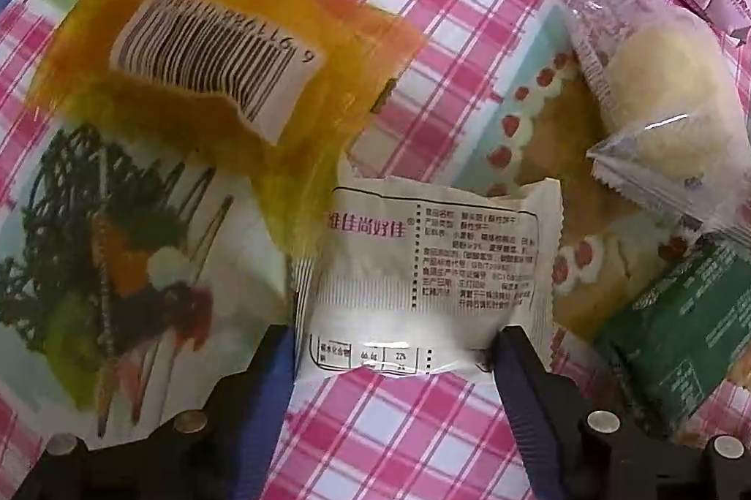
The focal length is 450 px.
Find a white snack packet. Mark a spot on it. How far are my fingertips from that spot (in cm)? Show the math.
Where the fingertips would meet: pixel (390, 338), depth ≈ 13.1 cm
White snack packet: pixel (415, 275), depth ≈ 10.9 cm
Ahead = object depth − fingertip depth = 10.9 − 13.1 = -2.2 cm
Right of the fingertips ≈ 0.6 cm
Down from the fingertips ≈ -2.2 cm
Distance = √(ahead² + right² + down²) = √((-2.2)² + 0.6² + (-2.2)²) = 3.2 cm
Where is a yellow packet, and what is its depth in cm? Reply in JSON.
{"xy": [257, 77], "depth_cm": 8.6}
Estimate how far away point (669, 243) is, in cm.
14.6
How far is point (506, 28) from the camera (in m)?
0.15
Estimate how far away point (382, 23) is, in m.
0.14
